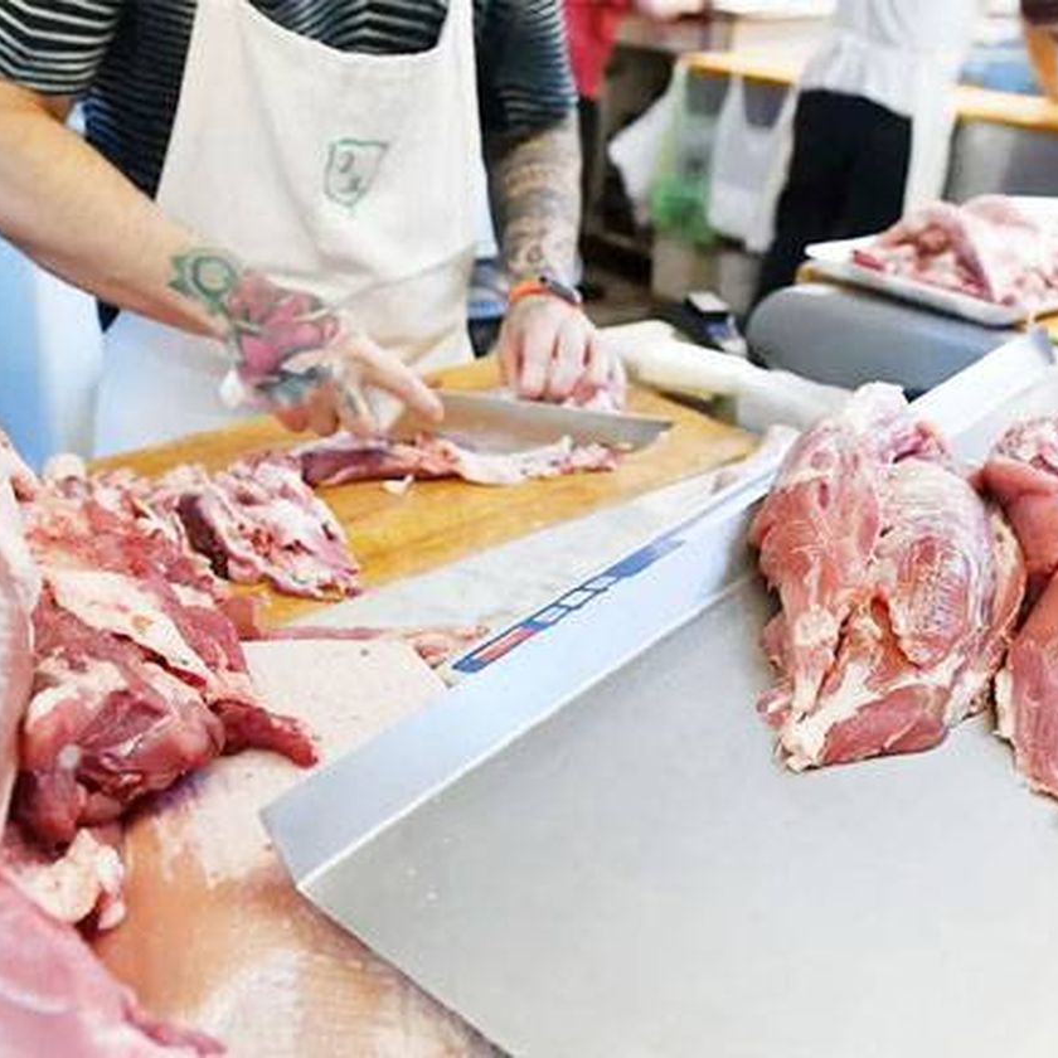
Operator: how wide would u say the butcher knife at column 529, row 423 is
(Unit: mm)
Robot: Maybe 43 mm.
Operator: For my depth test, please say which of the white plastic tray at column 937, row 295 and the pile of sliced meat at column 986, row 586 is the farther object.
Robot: Farther: the white plastic tray
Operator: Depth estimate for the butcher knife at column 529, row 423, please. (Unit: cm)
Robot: It's 140.1 cm away.
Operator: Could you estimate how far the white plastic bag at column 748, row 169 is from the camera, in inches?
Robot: Somewhere near 135.6 in.
